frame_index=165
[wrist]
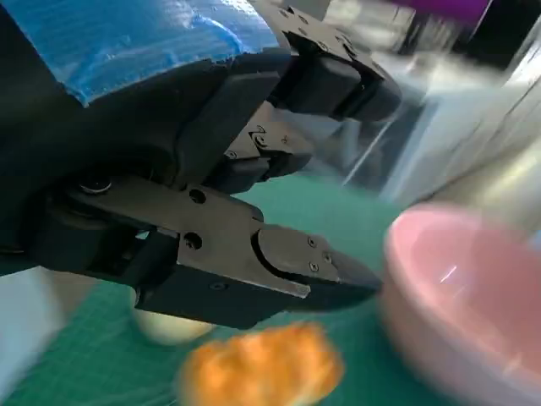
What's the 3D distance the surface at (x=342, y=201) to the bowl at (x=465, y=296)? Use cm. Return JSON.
{"result_cm": 20.1}
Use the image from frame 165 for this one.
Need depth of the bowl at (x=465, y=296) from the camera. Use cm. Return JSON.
{"result_cm": 34.5}
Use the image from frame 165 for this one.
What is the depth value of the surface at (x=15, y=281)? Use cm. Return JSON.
{"result_cm": 27.3}
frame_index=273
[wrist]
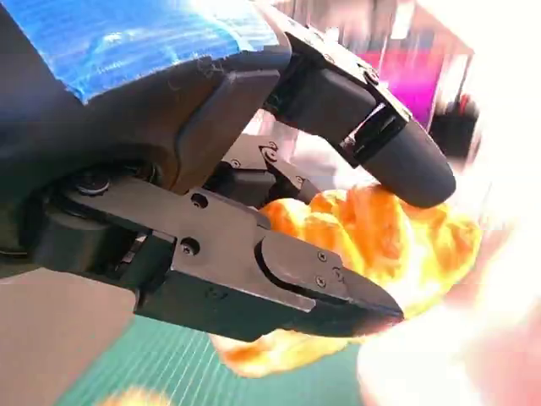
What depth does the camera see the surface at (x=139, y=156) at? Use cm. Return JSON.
{"result_cm": 6.5}
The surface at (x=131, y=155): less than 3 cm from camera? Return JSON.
{"result": false}
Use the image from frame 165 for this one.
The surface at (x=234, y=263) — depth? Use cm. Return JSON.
{"result_cm": 7.1}
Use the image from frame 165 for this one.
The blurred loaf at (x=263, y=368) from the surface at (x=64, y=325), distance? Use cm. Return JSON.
{"result_cm": 15.9}
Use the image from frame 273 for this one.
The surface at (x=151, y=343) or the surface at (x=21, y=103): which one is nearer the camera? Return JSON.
{"result": "surface at (x=21, y=103)"}
